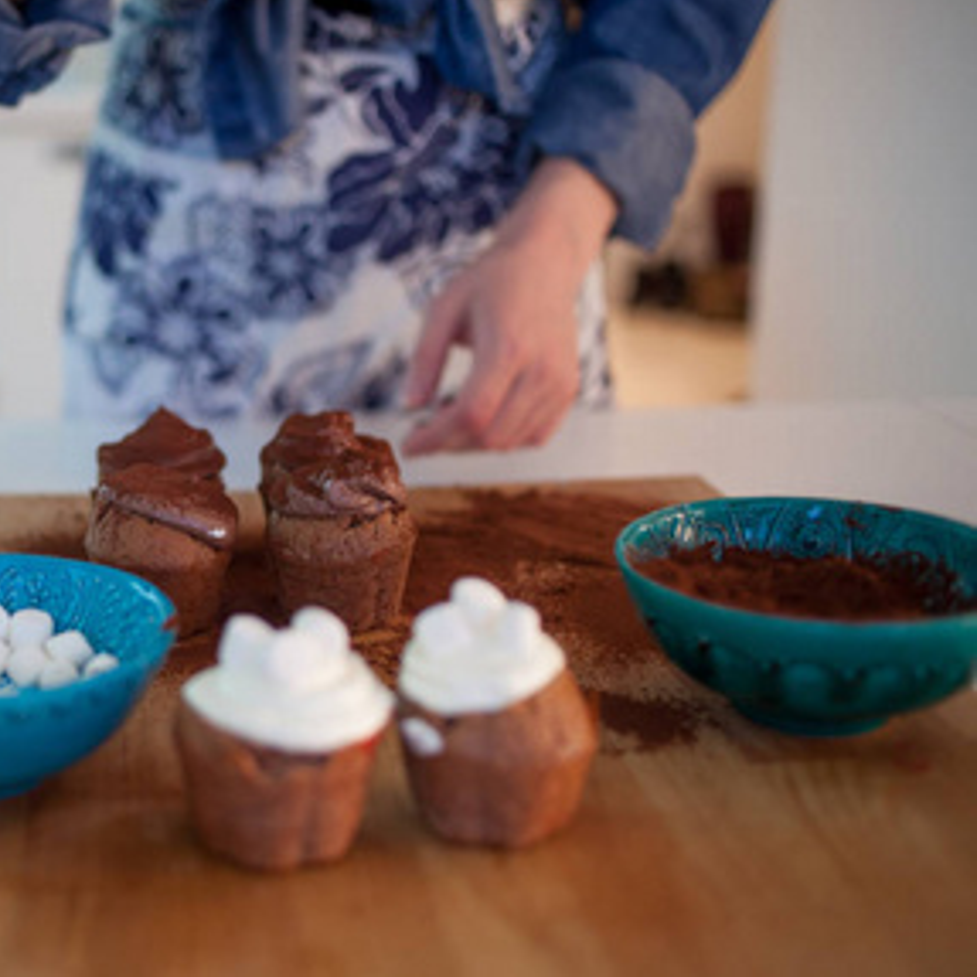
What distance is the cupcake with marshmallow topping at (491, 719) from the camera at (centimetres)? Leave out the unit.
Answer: 71.8
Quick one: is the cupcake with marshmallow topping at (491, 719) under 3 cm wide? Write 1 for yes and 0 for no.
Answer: 0
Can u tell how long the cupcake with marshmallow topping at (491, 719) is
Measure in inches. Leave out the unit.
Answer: 3.5
